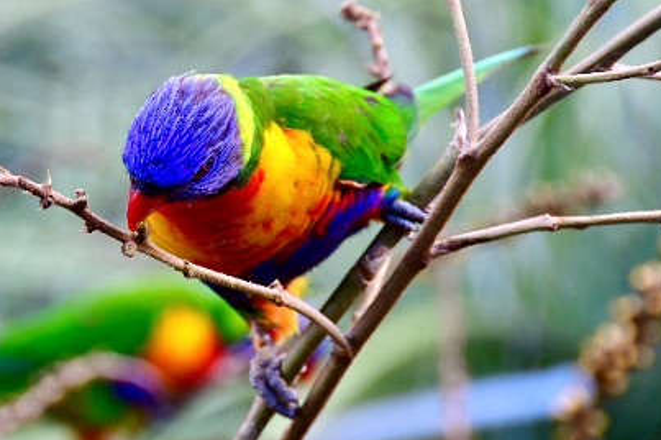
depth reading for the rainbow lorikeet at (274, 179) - 731 millimeters
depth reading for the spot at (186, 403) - 1238 millimeters
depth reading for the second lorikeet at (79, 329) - 1140 millimeters
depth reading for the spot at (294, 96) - 777 millimeters
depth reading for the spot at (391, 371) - 1232 millimeters
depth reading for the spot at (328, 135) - 761 millimeters
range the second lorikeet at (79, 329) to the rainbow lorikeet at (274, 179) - 434 millimeters
